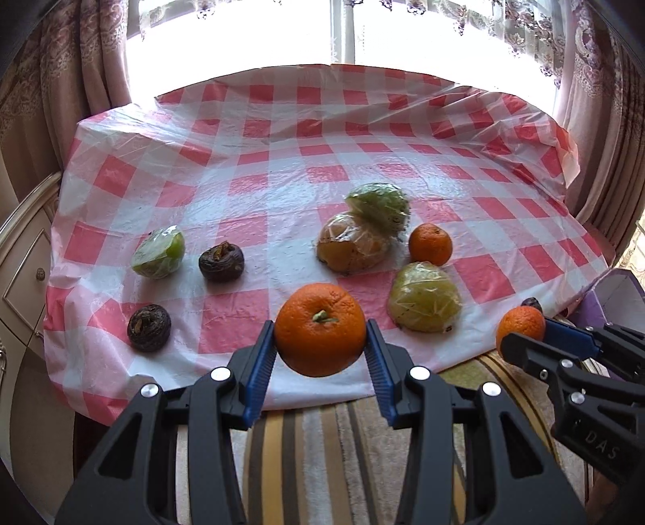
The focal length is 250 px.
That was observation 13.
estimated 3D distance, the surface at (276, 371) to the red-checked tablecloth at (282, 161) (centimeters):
34
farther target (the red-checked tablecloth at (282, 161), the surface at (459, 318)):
red-checked tablecloth at (282, 161)
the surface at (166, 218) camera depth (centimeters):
28
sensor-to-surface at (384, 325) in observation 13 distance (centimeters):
18
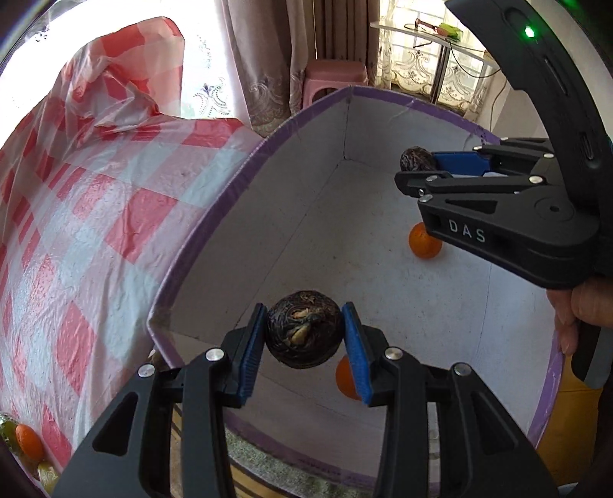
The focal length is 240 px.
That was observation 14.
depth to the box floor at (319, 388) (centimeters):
18
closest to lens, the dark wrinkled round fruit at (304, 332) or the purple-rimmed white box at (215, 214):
dark wrinkled round fruit
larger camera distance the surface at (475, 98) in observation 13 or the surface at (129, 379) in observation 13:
surface at (475, 98) in observation 13
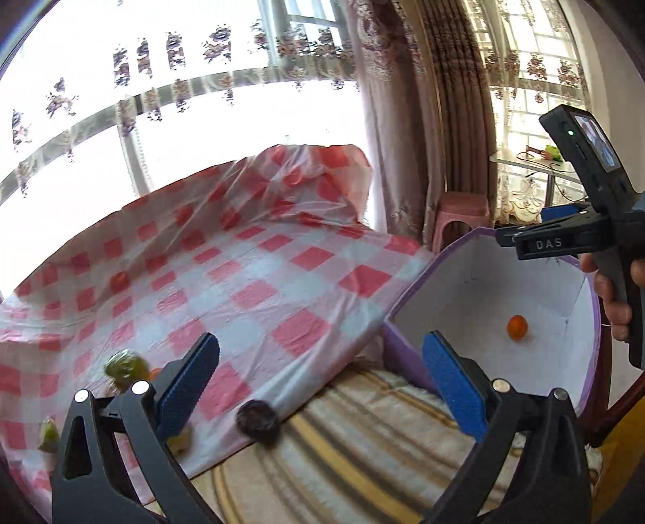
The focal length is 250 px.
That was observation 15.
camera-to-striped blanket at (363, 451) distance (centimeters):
14
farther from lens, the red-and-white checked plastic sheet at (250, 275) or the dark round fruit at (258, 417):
red-and-white checked plastic sheet
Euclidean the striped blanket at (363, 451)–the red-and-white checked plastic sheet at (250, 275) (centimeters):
32
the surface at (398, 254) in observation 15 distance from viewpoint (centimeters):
37
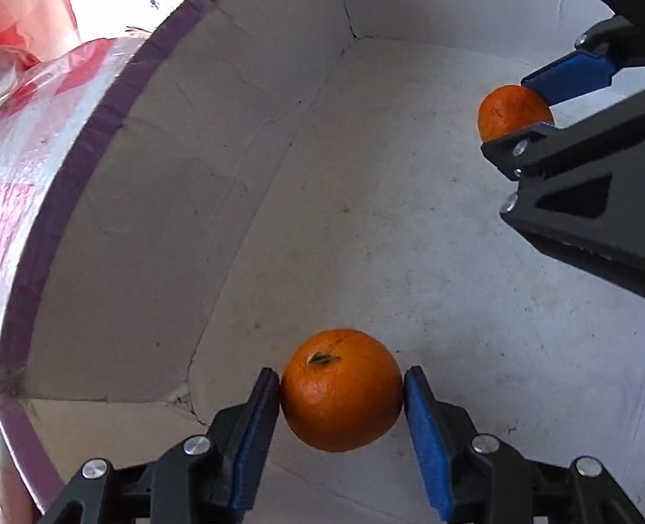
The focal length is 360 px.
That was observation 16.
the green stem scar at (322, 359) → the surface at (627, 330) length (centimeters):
15
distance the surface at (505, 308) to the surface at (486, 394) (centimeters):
4
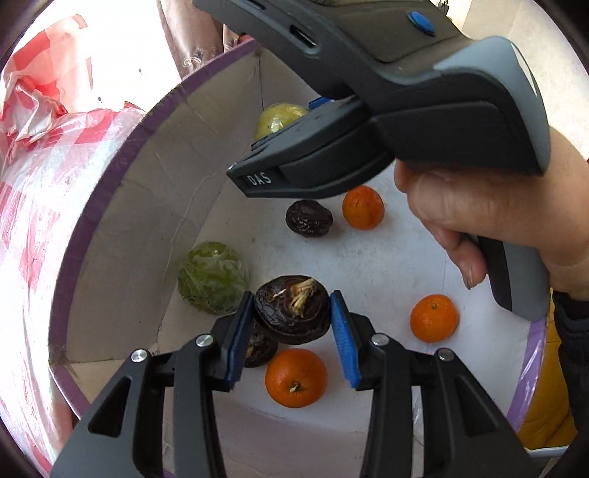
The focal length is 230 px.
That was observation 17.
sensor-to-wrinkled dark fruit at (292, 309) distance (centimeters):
11
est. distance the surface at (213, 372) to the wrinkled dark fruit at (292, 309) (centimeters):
5
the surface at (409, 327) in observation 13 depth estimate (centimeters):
17
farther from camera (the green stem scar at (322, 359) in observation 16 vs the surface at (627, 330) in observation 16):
surface at (627, 330) in observation 16
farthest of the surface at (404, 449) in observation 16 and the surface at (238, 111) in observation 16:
surface at (238, 111) in observation 16
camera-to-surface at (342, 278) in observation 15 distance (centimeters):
34
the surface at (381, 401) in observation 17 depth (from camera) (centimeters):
5
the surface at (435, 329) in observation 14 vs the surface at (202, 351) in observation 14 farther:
surface at (435, 329) in observation 14
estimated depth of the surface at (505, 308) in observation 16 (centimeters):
15
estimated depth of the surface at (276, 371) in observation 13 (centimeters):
15
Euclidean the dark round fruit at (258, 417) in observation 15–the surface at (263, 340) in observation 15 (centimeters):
11
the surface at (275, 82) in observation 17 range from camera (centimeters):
20
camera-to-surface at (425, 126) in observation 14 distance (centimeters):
22
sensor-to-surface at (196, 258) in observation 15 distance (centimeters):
50
